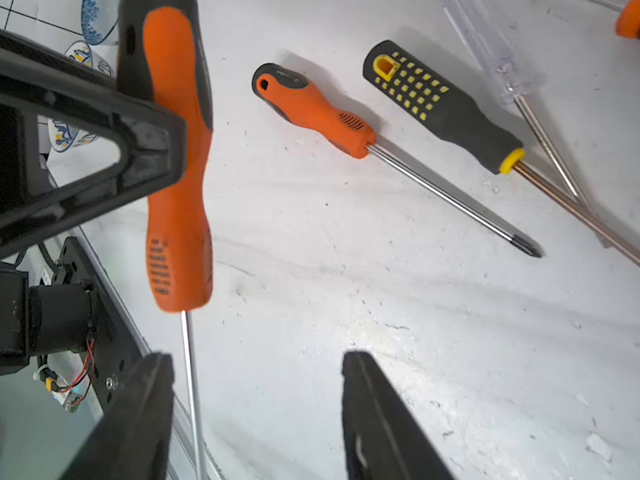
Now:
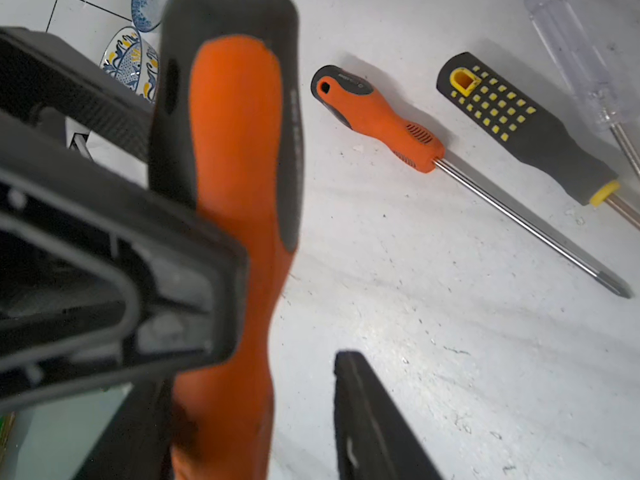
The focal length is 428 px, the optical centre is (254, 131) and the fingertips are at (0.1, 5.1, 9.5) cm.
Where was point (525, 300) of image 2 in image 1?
[454, 271]
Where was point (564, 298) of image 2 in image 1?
[486, 264]
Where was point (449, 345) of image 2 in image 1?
[390, 323]
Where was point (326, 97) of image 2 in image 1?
[265, 93]
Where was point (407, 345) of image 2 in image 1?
[352, 327]
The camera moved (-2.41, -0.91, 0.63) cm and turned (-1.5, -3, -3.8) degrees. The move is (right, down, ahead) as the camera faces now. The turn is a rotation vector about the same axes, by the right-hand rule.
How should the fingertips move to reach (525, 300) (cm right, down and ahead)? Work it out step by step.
Same point in image 1: (454, 271)
Lens distortion: small
Corrected for the turn = (454, 271) rotated by (1.5, 3, 3.8) degrees = (470, 276)
Parallax in x = 470 - 525 = -55 px
Pixels from centre = 470 - 254 = 216 px
Depth = (focal length × move right - pixels from centre × move ahead) / parallax = (428 × (-2.41) - 216 × 0.63) / (-55) = (-1031.48 - 136.08) / (-55) = -1167.56 / (-55) = 21.2 cm
Right of the camera ≈ 13.5 cm
Down from the camera ≈ 7.9 cm
Offset = (right, down, depth) - fingertips = (13.5, 7.9, 21.2) - (0.1, 5.1, 9.5) = (13.4, 2.8, 11.7) cm
Would the fingertips close on that exact spot? no
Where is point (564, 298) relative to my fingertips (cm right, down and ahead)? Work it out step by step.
Same point in image 1: (486, 264)
Lens distortion: small
Corrected for the turn = (486, 264) rotated by (1.5, 3, 3.8) degrees = (504, 272)
Parallax in x = 504 - 564 = -60 px
Pixels from centre = 504 - 254 = 250 px
Depth = (focal length × move right - pixels from centre × move ahead) / parallax = (428 × (-2.41) - 250 × 0.63) / (-60) = (-1031.48 - 157.5) / (-60) = -1188.98 / (-60) = 19.8 cm
Right of the camera ≈ 14.4 cm
Down from the camera ≈ 7.2 cm
Offset = (right, down, depth) - fingertips = (14.4, 7.2, 19.8) - (0.1, 5.1, 9.5) = (14.3, 2.1, 10.3) cm
Would the fingertips close on that exact spot? no
